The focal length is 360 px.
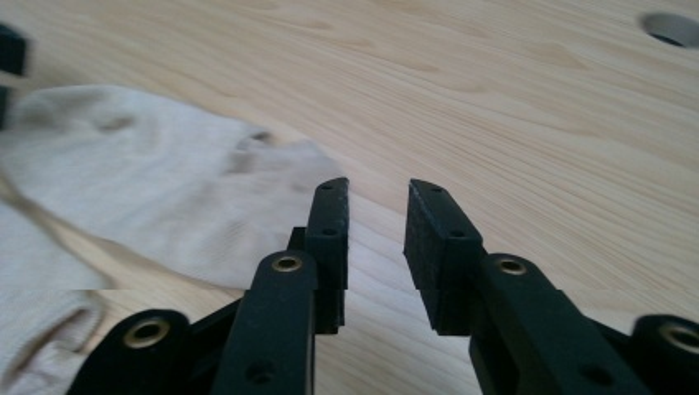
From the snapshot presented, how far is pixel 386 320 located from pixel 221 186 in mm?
98

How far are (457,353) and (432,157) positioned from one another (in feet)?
0.313

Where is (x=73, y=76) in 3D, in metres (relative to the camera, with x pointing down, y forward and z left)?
(-0.075, 0.218, 0.169)

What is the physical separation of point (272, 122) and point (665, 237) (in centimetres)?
19.8

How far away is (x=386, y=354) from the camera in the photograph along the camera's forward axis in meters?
0.130

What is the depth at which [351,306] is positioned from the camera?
14.0 cm

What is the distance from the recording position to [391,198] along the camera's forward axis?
170 mm

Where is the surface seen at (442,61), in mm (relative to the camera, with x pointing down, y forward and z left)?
(-90, 233, -62)

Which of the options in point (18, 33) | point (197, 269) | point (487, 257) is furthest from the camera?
point (18, 33)

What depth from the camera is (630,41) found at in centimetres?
25.2

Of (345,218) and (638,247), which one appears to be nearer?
(345,218)

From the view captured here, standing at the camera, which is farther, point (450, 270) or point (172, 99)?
point (172, 99)

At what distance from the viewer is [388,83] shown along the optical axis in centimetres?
21.9

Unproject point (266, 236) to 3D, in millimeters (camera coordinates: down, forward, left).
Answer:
(17, 157, 36)

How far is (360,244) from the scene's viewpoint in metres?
0.155

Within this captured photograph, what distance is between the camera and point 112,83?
0.215 meters

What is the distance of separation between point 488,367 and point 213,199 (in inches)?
5.43

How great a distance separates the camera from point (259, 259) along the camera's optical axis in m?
0.151

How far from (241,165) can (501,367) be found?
14.9cm

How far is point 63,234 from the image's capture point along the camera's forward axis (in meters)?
0.156

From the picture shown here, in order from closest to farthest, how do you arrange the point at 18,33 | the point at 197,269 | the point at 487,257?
the point at 487,257 < the point at 197,269 < the point at 18,33

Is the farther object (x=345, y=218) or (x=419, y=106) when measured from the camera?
(x=419, y=106)

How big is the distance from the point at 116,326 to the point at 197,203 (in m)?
0.112
